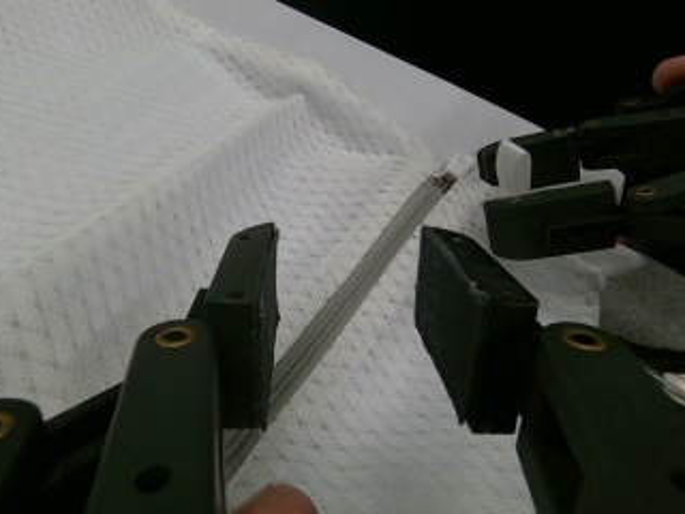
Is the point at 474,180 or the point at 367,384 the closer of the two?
the point at 367,384

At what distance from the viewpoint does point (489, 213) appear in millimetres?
171

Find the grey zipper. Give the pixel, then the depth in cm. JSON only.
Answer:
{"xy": [352, 294], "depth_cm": 15.8}

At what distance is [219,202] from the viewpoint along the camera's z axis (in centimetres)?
16.6

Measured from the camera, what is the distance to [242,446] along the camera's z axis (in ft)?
0.337

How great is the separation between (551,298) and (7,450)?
0.599 feet

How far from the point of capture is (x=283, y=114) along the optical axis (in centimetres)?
21.0

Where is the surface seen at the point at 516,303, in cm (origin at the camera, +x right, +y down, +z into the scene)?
(2.8, 0.7, 7.6)

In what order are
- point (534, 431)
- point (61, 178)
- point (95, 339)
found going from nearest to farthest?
point (534, 431), point (95, 339), point (61, 178)

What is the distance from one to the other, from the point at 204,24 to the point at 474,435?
24.1 cm

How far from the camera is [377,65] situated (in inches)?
10.96

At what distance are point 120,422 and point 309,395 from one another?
0.083 m

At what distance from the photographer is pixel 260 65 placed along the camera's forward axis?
0.237 meters

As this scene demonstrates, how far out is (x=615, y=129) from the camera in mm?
193

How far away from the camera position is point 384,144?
0.222m

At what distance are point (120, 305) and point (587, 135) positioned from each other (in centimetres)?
18.9

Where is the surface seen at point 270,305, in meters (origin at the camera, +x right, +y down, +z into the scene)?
(-0.014, 0.009, 0.089)

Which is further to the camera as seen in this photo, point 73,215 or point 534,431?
point 73,215
